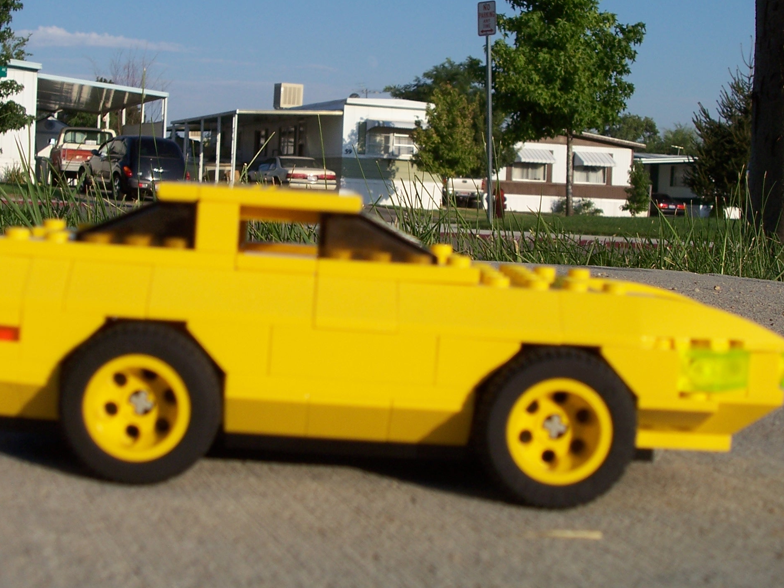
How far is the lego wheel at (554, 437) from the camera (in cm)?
40.8
